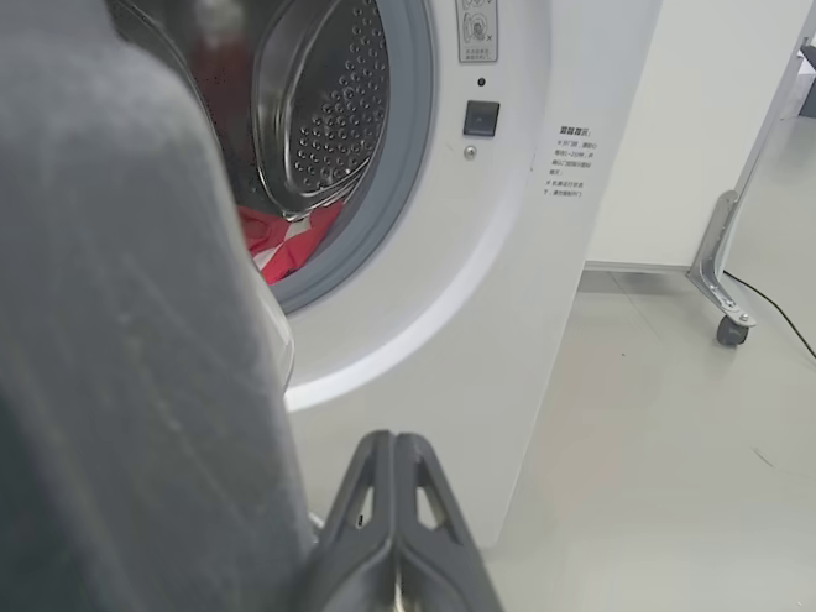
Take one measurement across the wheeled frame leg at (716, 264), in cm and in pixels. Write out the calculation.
Actual size ~ 22.7 cm
Endpoints: (710, 220), (727, 345)
Size in pixels = sqrt((727 - 710)**2 + (345 - 220)**2) = 126 px
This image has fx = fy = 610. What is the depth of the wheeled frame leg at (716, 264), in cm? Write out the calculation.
Depth = focal length * actual size / size in pixels = 610 * 22.7 / 126 = 109.9 cm
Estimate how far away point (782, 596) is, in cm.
62.3
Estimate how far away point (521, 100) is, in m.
0.35
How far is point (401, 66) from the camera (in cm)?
33.6
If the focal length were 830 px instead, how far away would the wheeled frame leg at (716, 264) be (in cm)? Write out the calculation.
Depth = focal length * actual size / size in pixels = 830 * 22.7 / 126 = 149.5 cm
